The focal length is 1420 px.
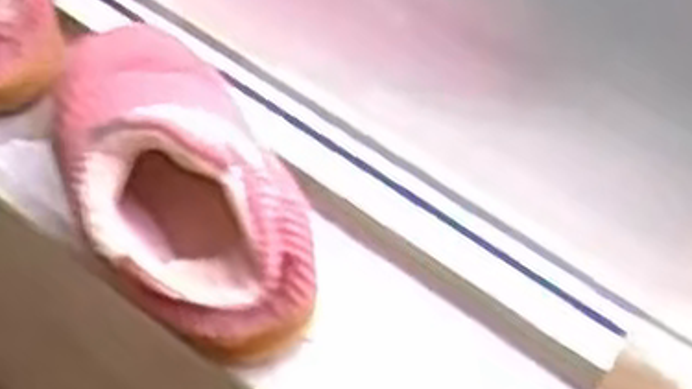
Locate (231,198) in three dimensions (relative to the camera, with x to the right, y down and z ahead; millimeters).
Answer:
(-65, 2, 807)

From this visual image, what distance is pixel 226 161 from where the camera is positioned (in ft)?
2.684

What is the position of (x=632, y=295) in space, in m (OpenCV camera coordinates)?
(0.163, 0.057, 0.824)

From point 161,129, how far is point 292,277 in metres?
0.115

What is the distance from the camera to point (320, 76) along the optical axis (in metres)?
0.965

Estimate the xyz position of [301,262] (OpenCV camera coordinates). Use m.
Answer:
(-0.026, 0.040, 0.830)

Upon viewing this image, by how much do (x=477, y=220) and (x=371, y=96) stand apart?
0.138 meters

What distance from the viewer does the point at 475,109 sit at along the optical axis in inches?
37.39

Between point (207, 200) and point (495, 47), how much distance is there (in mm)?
226

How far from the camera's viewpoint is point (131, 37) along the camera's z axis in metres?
0.913

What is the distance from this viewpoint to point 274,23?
97.1 centimetres

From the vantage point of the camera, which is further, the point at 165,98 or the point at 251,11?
the point at 251,11

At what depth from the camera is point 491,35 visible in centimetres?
92.6

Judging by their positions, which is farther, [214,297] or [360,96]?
[360,96]

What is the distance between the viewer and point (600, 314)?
2.701ft

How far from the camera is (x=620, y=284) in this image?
825 mm

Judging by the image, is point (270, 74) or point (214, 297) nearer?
point (214, 297)

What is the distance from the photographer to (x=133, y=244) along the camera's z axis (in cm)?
81.0

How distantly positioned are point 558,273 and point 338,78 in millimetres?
216

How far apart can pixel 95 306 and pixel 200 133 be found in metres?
0.211

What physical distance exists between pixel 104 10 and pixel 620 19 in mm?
363
